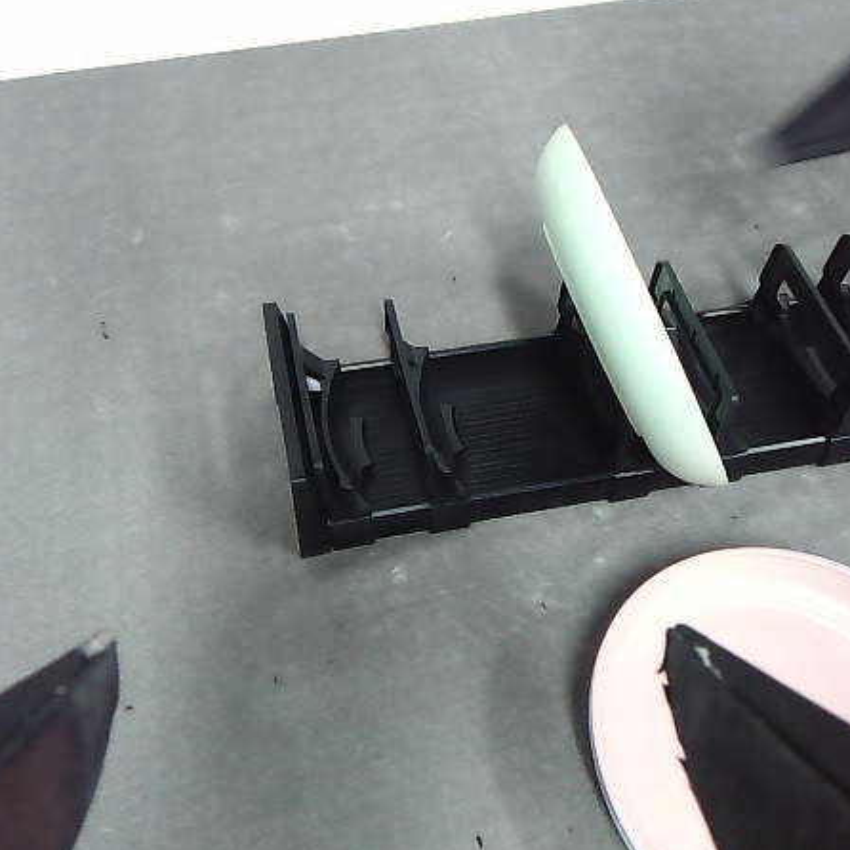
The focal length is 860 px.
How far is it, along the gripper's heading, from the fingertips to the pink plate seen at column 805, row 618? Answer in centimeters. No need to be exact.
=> Roughly 29 centimeters ahead of the tips.
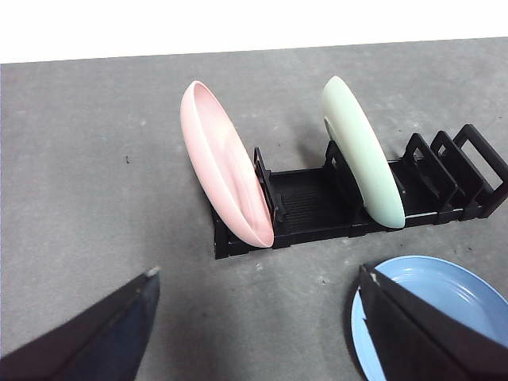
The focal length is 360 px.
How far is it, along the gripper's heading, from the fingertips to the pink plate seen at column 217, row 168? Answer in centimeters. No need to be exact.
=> Roughly 19 centimeters ahead of the tips.
